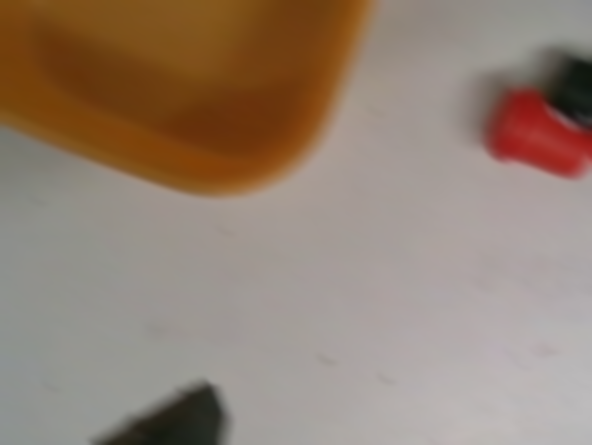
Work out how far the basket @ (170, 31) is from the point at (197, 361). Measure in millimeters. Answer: ~160 millimetres
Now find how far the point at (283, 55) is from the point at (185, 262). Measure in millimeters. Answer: Roughly 111 millimetres.
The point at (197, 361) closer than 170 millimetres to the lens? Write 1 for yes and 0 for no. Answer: 0
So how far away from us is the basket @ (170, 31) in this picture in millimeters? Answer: Roughly 332 millimetres.
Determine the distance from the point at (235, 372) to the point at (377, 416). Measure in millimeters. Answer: I'd say 76 millimetres.
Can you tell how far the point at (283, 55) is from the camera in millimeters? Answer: Roughly 329 millimetres from the viewpoint.
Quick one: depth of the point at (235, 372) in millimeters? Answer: I'd say 341 millimetres.
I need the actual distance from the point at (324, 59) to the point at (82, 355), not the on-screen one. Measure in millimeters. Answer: Roughly 188 millimetres in a straight line.
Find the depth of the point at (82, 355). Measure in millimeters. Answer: Approximately 346 millimetres.
